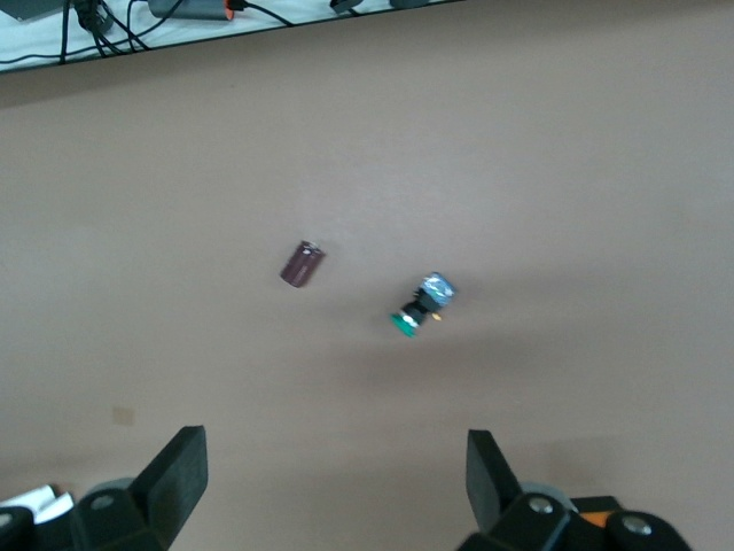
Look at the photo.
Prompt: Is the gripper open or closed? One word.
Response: Open

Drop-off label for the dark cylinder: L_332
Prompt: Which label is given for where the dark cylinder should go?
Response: L_332

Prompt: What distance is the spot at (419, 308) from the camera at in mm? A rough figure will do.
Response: Around 519 mm

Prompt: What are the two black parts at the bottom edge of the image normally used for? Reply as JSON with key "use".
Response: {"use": "gripping and picking up objects"}

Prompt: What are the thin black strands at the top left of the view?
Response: Cables

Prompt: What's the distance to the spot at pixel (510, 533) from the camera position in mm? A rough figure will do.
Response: Around 95 mm

